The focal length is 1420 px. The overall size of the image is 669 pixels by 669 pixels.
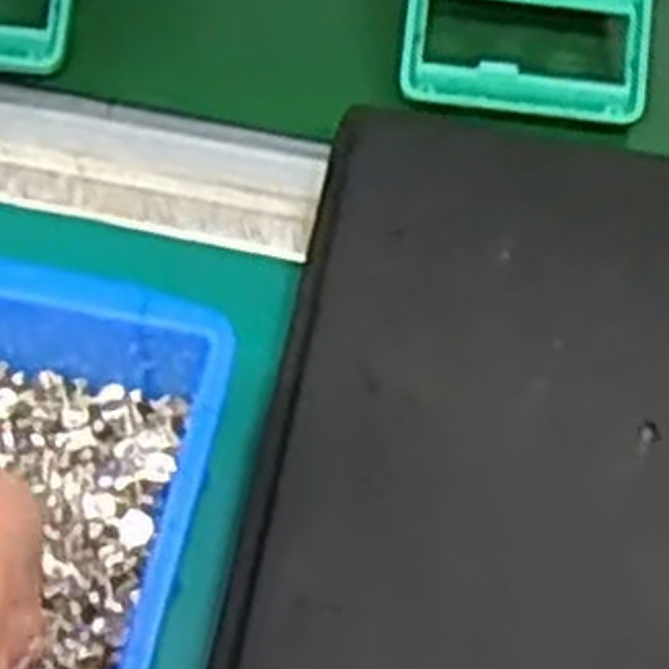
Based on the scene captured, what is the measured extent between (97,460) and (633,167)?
17.6cm

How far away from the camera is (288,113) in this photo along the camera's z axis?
0.463 metres

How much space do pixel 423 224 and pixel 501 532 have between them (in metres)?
0.091

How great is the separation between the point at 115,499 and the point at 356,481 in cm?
6.5

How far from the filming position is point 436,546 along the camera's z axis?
362 mm

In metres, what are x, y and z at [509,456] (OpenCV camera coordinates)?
(0.046, 0.032, 0.374)

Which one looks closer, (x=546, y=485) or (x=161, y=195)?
(x=546, y=485)

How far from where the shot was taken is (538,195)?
409 mm

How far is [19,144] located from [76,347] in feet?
0.281

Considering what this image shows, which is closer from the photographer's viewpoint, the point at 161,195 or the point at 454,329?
the point at 454,329

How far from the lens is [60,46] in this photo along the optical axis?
46.0cm

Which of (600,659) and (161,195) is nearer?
(600,659)

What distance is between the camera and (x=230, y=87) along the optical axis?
469mm

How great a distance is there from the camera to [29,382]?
394 mm

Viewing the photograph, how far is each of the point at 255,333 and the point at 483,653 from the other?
0.384 feet

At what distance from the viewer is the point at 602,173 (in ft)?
1.356

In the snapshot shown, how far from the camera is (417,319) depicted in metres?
0.388

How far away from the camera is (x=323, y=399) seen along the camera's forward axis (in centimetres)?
37.6

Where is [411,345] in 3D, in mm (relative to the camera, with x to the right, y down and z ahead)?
(21, 3, 384)

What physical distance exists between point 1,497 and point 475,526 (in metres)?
0.124

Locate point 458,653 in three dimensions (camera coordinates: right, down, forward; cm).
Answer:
(3.1, 7.8, 35.1)
